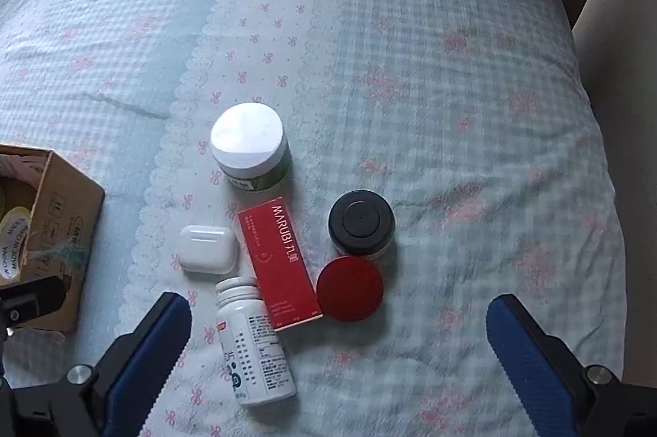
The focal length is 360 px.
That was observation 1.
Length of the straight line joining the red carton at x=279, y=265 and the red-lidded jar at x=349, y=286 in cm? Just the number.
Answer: 5.8
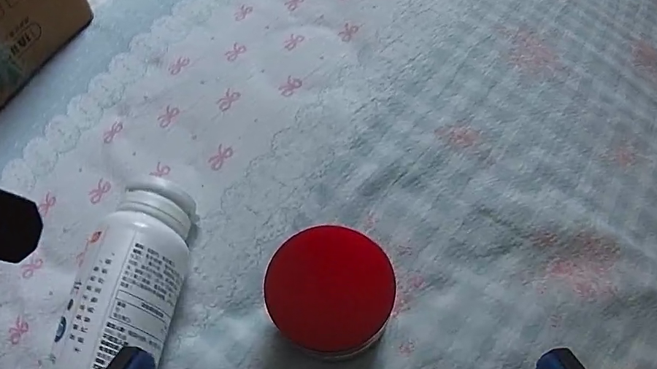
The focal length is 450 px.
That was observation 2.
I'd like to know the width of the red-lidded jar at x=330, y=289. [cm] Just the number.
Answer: 5.2
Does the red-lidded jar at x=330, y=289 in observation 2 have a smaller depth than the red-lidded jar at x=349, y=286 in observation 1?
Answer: yes
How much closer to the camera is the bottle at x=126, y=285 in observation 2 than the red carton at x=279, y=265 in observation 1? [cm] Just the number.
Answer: 11.2
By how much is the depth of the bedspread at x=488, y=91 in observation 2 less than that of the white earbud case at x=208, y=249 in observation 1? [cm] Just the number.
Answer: 5.0
